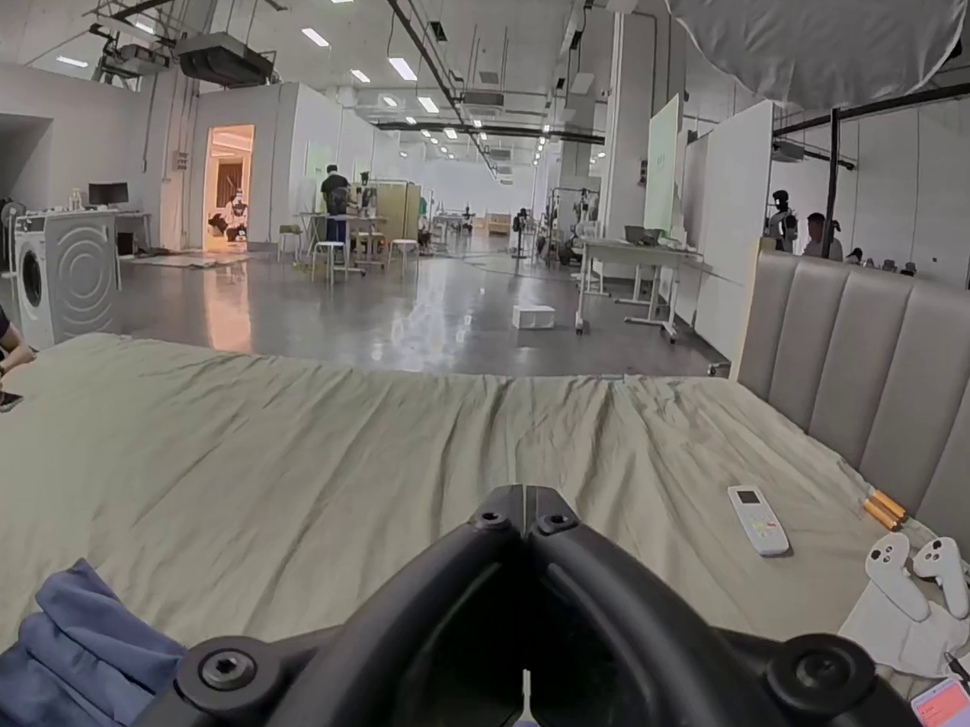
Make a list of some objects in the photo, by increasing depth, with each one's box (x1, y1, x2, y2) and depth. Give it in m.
- white remote control: [728, 486, 790, 556]; 0.462 m
- white box: [512, 305, 555, 329]; 3.350 m
- white table: [575, 238, 703, 343]; 3.373 m

